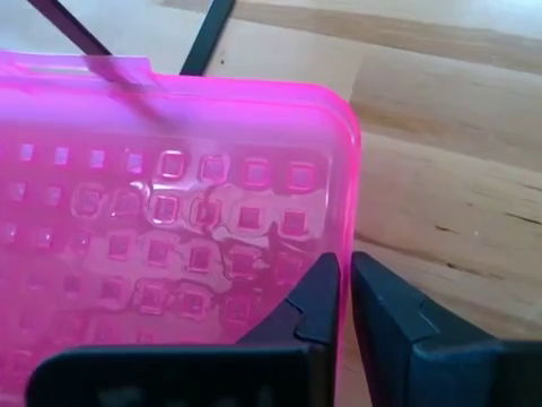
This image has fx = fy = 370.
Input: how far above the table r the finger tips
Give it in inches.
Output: The drop is 1.3 in.
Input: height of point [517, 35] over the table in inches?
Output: It's 0.0 in up.
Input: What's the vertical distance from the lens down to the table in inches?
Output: It's 5.7 in up.
